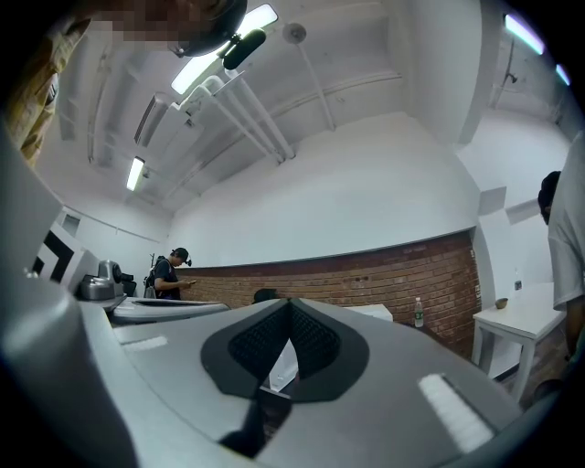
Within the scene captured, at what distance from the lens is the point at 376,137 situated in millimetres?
1258

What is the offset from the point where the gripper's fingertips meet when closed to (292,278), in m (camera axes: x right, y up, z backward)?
(0.015, -0.435, -1.252)

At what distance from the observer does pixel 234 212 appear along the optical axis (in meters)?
1.930

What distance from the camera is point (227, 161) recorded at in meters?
2.082

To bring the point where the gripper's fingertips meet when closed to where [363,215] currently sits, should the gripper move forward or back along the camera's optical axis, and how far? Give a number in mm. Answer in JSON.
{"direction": "forward", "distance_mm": 1002}

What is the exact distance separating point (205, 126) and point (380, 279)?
2.773m

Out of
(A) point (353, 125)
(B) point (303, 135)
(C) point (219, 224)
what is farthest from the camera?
(C) point (219, 224)

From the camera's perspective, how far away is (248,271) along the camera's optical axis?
164.0 cm

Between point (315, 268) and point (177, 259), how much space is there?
1597mm

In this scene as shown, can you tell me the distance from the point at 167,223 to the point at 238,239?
3.470 metres

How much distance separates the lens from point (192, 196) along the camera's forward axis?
9.408 ft

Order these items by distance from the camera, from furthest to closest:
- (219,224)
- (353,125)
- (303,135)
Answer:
(219,224) > (303,135) > (353,125)

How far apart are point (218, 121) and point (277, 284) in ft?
7.349

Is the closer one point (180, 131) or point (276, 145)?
point (180, 131)

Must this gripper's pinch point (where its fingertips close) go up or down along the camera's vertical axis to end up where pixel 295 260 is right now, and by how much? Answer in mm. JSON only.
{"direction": "down", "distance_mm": 225}

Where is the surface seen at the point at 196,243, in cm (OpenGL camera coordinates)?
(-177.4, -24.0, -223.5)

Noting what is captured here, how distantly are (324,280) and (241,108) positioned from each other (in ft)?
6.327

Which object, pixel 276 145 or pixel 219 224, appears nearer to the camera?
pixel 276 145

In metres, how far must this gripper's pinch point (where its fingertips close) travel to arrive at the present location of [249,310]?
0.030

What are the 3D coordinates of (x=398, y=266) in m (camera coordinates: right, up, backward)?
(0.883, -0.299, -0.963)

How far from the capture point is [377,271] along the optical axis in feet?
3.379

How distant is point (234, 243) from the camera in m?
1.727

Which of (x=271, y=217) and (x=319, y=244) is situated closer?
(x=319, y=244)

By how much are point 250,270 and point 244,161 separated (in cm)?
175.4

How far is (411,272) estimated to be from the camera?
89.2 cm

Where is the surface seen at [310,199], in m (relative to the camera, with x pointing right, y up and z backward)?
(0.189, 0.322, -1.402)

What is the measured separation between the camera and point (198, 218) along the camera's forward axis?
96.85 inches
